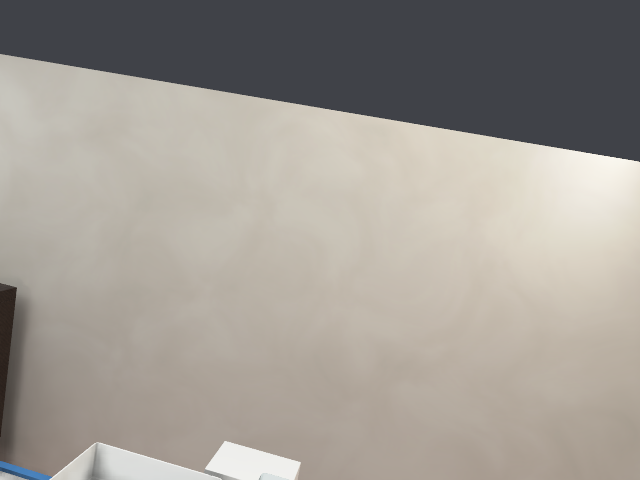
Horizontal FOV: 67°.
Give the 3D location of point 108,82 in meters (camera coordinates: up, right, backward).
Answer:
(0.649, -0.872, -1.994)

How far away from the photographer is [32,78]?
2051 millimetres

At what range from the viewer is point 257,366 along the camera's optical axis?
2.00 meters

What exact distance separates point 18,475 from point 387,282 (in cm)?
128.4

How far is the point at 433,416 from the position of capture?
1.90 m

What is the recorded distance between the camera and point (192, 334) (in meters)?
2.04

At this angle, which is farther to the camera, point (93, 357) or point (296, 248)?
point (93, 357)

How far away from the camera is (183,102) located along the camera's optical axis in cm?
194.8

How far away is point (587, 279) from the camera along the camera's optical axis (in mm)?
1752

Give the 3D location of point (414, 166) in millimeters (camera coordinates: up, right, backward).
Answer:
(276, 355, -1817)

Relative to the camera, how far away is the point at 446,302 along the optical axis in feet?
6.05

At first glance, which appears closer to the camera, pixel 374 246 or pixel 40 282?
pixel 374 246

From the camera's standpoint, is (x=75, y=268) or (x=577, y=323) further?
(x=75, y=268)

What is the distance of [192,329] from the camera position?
2036 millimetres

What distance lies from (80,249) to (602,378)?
2.15 metres

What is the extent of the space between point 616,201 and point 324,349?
3.949 feet

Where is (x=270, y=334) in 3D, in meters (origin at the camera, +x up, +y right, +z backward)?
(-0.386, -0.202, -1.979)

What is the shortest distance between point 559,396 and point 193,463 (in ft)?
4.99

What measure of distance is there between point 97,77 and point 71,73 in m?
0.12

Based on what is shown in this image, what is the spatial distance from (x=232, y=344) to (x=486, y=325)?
1.02 m

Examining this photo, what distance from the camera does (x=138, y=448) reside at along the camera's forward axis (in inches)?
84.05
